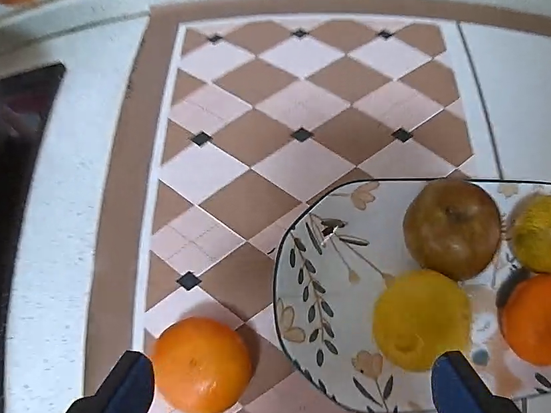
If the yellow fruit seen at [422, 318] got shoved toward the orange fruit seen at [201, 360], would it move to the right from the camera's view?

no

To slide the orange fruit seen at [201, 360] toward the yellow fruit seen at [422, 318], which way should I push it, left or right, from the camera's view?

right

